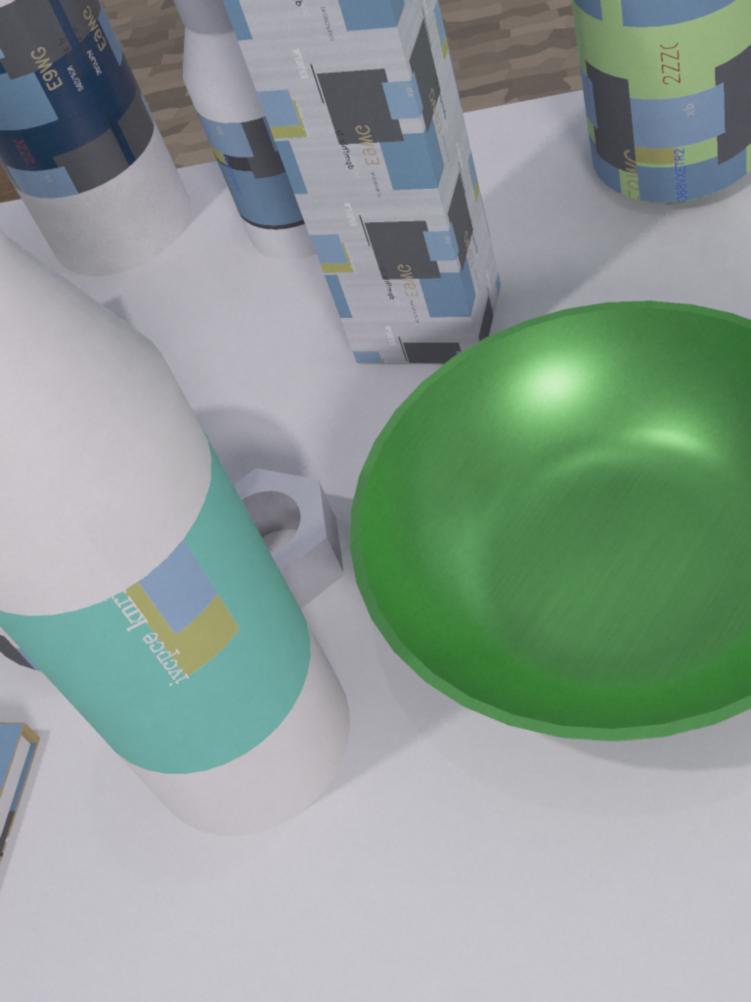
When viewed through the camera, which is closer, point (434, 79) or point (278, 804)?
point (278, 804)

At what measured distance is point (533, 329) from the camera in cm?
37.3

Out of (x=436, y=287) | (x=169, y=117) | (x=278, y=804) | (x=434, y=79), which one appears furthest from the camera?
(x=169, y=117)

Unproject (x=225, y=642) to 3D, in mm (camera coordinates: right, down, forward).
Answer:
(-33, 31, 277)

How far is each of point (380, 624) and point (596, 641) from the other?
0.063 m

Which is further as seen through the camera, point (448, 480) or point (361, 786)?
point (448, 480)

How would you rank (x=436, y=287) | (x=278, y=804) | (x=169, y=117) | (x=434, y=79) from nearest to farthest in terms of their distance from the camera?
(x=278, y=804) → (x=434, y=79) → (x=436, y=287) → (x=169, y=117)

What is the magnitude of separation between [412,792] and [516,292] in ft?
0.612

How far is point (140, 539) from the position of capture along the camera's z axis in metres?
0.242

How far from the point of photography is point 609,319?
1.215 feet

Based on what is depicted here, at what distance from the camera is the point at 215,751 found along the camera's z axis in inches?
11.79

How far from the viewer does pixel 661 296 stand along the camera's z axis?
41.8cm

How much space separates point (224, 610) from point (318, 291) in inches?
8.44

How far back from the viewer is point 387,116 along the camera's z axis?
0.343 metres

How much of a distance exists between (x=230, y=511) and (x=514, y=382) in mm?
136

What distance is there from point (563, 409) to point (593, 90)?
11.7cm

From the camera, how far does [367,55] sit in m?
0.328

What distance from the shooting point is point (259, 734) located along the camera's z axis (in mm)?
304

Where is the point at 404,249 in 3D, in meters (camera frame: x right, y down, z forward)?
(0.009, -0.077, 0.383)

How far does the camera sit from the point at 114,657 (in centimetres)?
26.2

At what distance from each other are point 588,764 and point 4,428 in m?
0.181

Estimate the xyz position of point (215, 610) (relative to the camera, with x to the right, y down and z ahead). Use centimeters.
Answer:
(-3.5, 2.4, 26.9)

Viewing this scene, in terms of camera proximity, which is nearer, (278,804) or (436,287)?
(278,804)
